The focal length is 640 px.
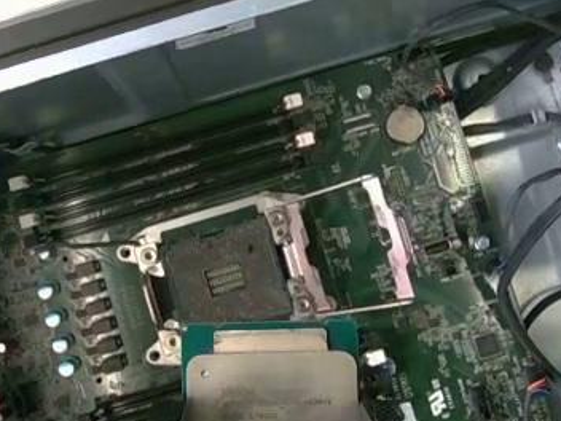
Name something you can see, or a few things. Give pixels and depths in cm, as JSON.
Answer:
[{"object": "cpu cover", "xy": [394, 246], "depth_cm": 32.9}]

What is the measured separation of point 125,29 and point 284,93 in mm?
158

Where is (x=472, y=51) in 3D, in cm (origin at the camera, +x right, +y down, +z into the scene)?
(10.7, -8.9, 35.7)

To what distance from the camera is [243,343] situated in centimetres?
16.5

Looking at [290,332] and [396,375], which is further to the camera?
[396,375]

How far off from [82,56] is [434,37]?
21.6 cm

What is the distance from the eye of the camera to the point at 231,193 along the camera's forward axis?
1.097 feet

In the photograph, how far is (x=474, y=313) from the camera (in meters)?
0.341

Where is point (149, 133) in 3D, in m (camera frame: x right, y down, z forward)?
(-0.070, -0.041, 0.332)

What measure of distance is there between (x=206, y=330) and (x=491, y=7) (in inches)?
9.50

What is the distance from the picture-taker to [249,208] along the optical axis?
334 mm

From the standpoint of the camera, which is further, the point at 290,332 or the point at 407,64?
the point at 407,64

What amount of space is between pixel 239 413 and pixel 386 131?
21.0 centimetres

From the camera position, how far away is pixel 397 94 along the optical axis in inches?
13.42

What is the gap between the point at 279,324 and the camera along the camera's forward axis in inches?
6.74

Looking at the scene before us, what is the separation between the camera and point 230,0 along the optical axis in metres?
0.188

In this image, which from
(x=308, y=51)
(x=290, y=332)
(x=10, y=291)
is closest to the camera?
(x=290, y=332)

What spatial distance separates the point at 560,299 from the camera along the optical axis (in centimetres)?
34.5
